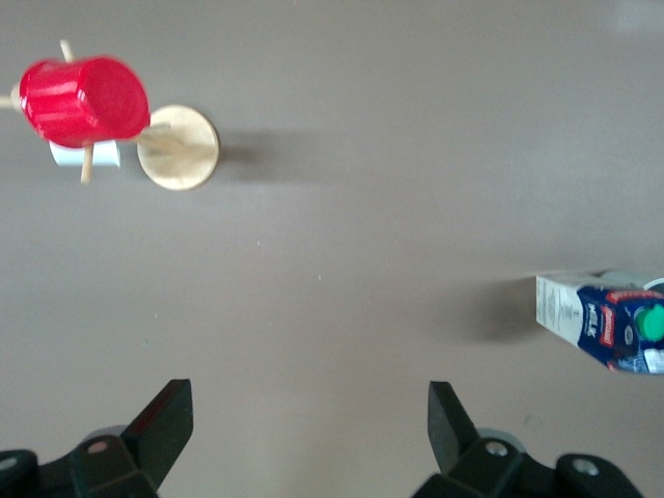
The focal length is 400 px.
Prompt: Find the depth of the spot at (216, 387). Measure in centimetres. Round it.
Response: 66 centimetres.

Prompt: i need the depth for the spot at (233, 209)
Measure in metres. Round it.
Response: 0.62 metres.

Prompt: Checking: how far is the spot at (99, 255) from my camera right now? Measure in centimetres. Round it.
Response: 64 centimetres.

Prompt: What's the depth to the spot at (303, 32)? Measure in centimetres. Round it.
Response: 58 centimetres.

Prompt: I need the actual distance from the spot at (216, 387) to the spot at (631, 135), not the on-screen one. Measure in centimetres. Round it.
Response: 74 centimetres.

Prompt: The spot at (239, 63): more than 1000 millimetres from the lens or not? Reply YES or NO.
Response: NO.

